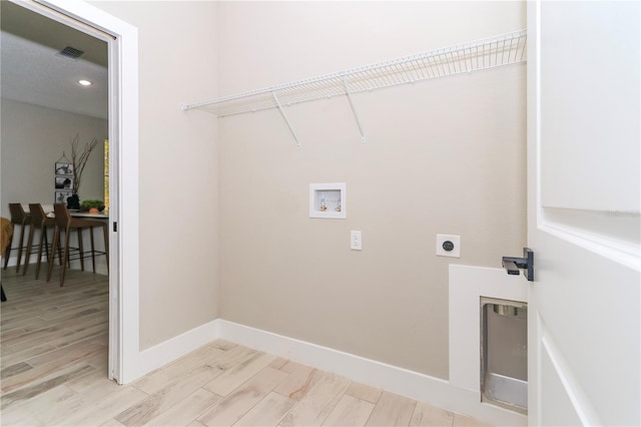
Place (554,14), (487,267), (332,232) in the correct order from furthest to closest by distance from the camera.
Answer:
(332,232) > (487,267) > (554,14)

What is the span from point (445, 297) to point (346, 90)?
1.22m

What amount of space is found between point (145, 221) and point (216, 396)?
1.08 metres

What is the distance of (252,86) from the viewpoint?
2.06m

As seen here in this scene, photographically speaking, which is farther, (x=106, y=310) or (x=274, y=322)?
(x=106, y=310)

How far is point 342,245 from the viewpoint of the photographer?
175cm

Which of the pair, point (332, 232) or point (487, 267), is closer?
point (487, 267)

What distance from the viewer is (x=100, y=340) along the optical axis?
7.18 feet

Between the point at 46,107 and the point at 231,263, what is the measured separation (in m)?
5.12

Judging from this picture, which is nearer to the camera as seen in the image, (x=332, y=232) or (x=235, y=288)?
(x=332, y=232)

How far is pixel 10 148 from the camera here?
14.6 feet

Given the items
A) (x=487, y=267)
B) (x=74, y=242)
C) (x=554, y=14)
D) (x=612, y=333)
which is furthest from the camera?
(x=74, y=242)

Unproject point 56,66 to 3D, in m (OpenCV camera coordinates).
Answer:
(-3.05, -1.70, 3.38)

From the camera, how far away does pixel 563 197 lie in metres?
0.51

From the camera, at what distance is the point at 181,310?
2.00 m

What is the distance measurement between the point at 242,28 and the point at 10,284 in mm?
4146

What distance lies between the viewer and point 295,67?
1876mm

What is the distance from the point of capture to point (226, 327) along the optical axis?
2.21 metres

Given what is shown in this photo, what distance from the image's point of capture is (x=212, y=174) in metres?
2.20

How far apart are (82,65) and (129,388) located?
3592mm

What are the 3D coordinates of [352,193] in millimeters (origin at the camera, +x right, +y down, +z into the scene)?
(184, -114, 1705)

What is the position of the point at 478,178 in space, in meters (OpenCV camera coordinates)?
(0.75, -0.17, 1.40)

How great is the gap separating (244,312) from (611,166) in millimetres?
2148
